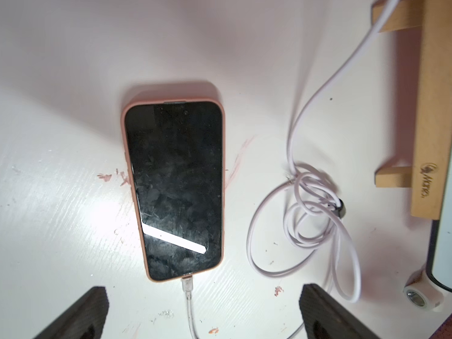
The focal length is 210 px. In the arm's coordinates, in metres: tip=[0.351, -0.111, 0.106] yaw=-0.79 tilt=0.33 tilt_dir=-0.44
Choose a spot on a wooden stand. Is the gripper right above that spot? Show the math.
Wooden stand: pixel (442, 15)
Going straight down, the gripper lands at: (173, 206)
Offset right in the image ≈ 0.173 m
Offset up in the image ≈ 0.127 m
Image right, in the arm's axes = (cos(yaw), sin(yaw)) = (cos(-0.79), sin(-0.79)) = (0.704, -0.710)
Image up, in the arm's axes = (-sin(yaw), cos(yaw)) = (0.710, 0.704)
Move = offset right × image right + offset up × image up = 0.173 × (0.704, -0.710) + 0.127 × (0.710, 0.704) = (0.212, -0.033) m
Target = tip + move = (0.351, -0.111) + (0.212, -0.033) = (0.563, -0.144) m
Length of the move = √(0.212² + (-0.033)²) = 0.215 m
Lined up (within 0.02 m)? 0.215 ≥ 0.02, so no
